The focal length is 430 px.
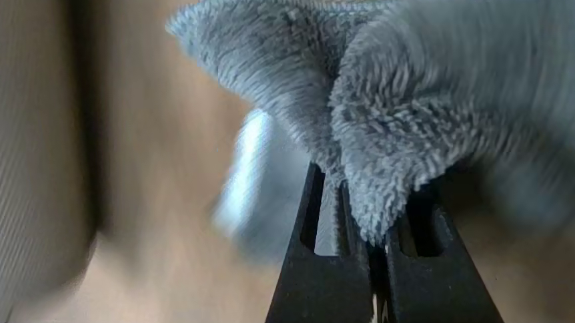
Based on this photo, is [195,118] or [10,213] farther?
[10,213]

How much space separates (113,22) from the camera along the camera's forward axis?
0.841 feet

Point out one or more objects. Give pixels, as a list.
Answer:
- cloth (418, 95)

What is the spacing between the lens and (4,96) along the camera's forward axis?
0.814 feet

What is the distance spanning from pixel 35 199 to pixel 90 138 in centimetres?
5.8

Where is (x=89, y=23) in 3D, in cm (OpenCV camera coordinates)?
(-12.2, -8.5, 27.1)

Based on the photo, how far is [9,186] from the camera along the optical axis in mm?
279

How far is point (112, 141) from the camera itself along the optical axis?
0.320 meters

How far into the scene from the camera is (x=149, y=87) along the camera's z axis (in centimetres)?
26.0

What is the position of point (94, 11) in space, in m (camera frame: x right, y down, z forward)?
(-0.115, -0.091, 0.264)

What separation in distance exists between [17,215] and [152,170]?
0.088m

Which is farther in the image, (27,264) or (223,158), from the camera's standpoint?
(27,264)

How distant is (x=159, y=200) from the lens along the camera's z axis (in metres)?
0.313

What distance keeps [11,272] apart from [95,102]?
130mm

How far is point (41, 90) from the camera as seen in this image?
10.49 inches

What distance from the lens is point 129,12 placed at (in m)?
0.242

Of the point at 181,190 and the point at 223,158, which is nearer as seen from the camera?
the point at 223,158

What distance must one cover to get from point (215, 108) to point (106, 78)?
0.345ft
